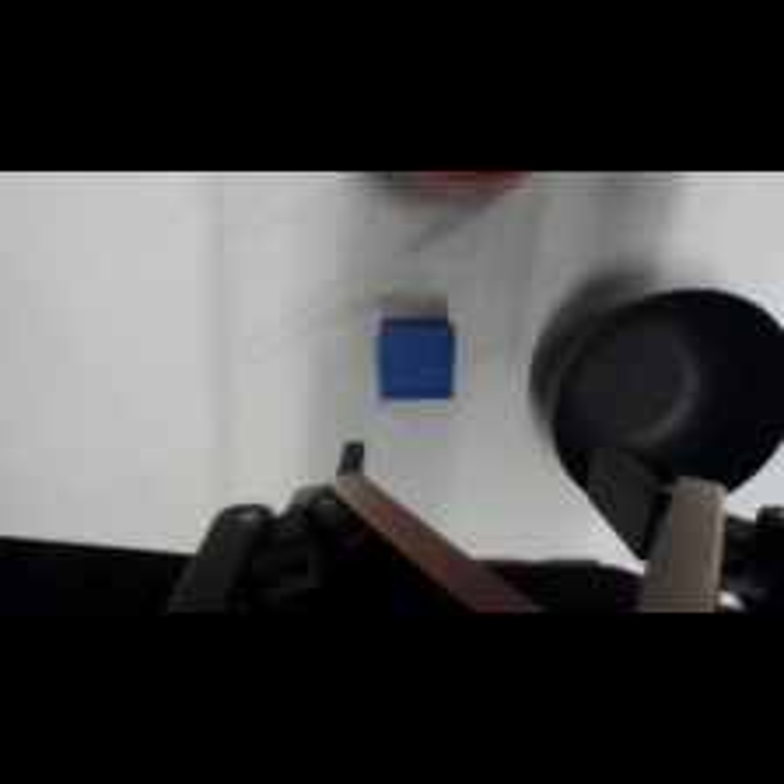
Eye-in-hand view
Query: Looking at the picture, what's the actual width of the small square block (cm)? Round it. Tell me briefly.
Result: Roughly 6 cm.
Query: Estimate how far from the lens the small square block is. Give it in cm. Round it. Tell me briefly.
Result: The small square block sits about 32 cm away.
